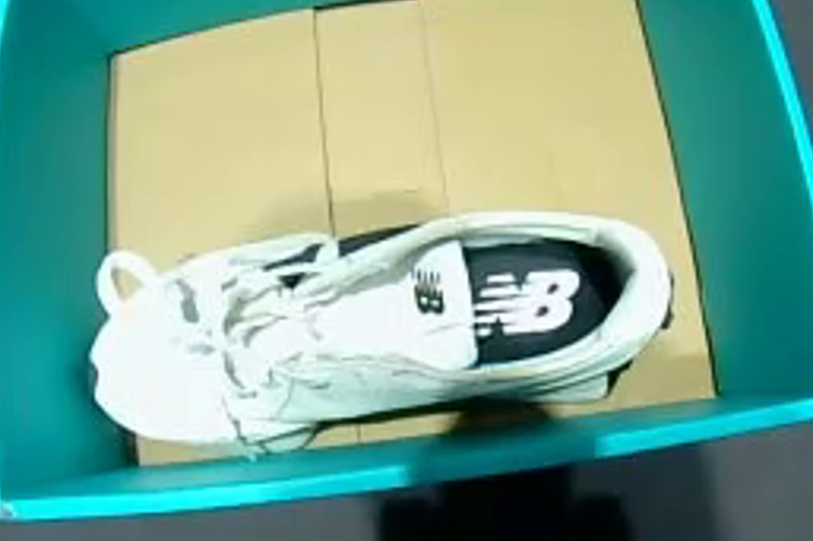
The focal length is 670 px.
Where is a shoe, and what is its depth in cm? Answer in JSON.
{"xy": [264, 343], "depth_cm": 27.7}
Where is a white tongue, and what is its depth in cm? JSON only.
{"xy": [412, 317], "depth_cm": 27.1}
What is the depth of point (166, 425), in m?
0.301
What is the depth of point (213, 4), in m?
0.342
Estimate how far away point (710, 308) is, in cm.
38.3
